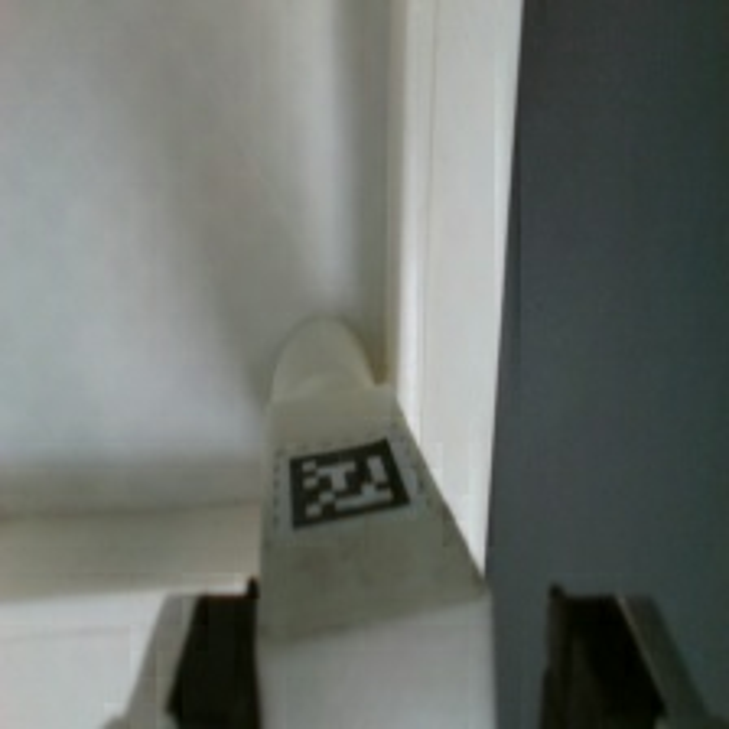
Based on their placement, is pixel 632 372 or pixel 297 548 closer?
pixel 297 548

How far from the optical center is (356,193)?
15.0 cm

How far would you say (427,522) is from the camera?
82 millimetres

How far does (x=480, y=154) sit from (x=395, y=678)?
0.081m

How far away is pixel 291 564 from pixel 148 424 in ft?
0.320

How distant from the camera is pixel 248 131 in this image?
0.143 metres

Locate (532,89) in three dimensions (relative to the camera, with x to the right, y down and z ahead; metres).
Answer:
(0.048, -0.045, 0.154)

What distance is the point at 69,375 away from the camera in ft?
0.496

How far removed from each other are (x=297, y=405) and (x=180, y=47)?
6.4 centimetres

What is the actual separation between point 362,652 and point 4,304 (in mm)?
132

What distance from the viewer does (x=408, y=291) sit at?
131mm

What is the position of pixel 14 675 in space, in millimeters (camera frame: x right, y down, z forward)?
(-98, 49, 141)

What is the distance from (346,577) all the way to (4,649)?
11.9cm

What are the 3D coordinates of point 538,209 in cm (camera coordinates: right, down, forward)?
(5.3, -2.6, 16.2)

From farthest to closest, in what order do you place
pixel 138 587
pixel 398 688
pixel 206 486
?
1. pixel 206 486
2. pixel 138 587
3. pixel 398 688

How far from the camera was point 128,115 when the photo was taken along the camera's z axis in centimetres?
13.9

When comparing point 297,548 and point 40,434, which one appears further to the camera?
point 40,434

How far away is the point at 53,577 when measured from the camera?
0.472 ft

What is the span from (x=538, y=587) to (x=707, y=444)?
6.8cm

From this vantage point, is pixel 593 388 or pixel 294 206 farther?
pixel 593 388

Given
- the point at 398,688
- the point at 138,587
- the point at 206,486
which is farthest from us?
the point at 206,486

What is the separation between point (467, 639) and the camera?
0.225 feet

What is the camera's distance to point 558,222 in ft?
0.537
